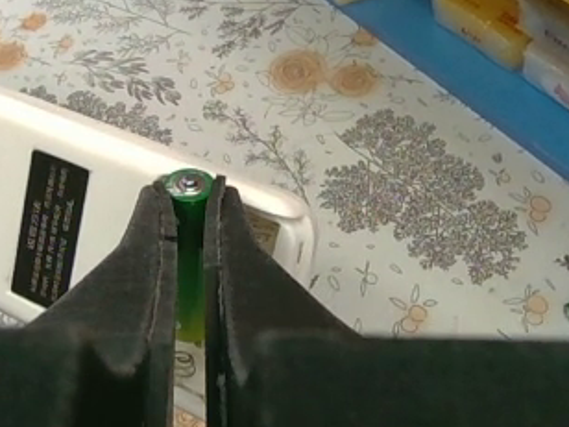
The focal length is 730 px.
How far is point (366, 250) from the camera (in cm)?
41.8
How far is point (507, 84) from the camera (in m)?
0.445
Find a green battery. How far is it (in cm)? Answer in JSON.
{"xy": [187, 185], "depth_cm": 14.1}
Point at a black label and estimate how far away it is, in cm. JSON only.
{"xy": [56, 195], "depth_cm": 16.8}
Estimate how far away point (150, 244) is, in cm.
11.0
